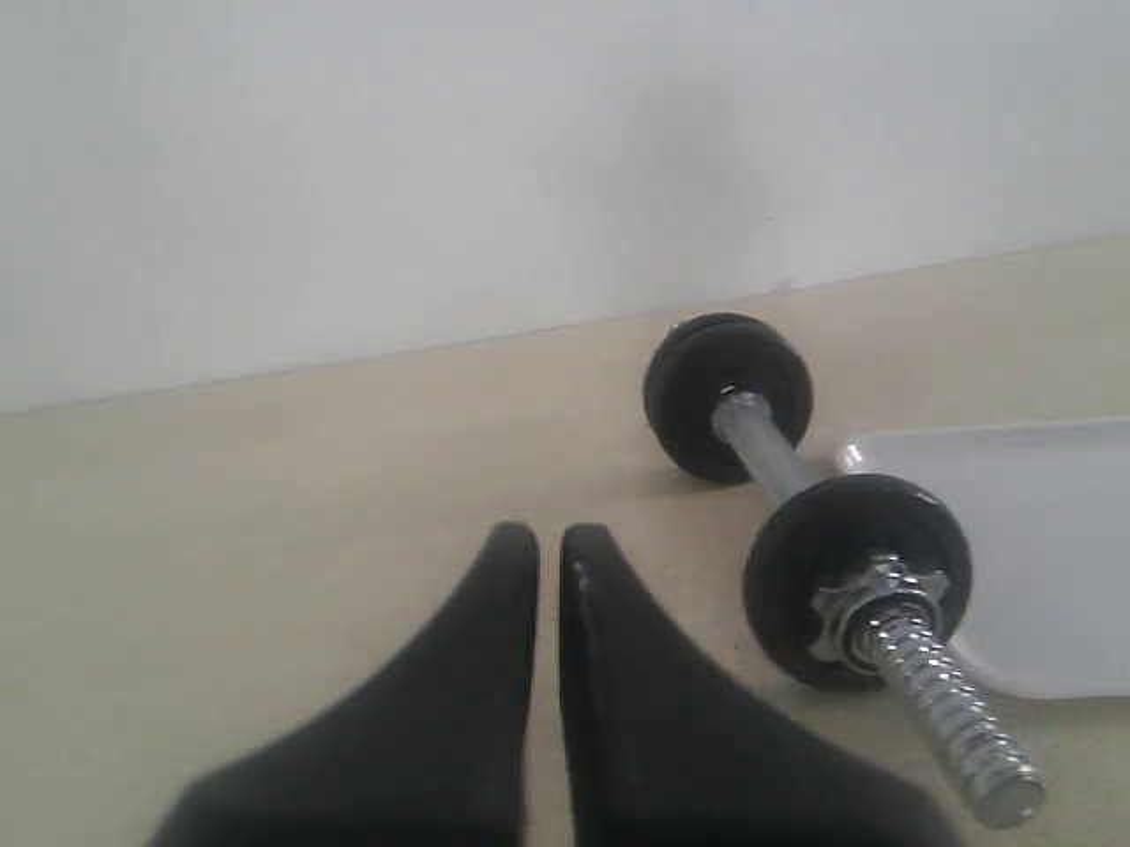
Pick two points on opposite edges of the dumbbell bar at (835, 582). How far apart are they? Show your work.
Physical span ≈ 8.8 cm
Opposite edges: (753, 624), (956, 521)
Apparent span = √((956 − 753)² + (624 − 521)²) = 228 px
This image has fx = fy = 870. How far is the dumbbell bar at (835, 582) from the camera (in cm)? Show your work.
Distance = focal length × physical span ÷ apparent span = 870 × 8.8 ÷ 228 = 33.6 cm
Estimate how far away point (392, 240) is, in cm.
65.8
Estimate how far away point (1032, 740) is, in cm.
33.6
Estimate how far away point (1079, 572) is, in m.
0.416
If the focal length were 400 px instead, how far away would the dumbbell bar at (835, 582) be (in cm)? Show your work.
Distance = focal length × physical span ÷ apparent span = 400 × 8.8 ÷ 228 = 15.4 cm
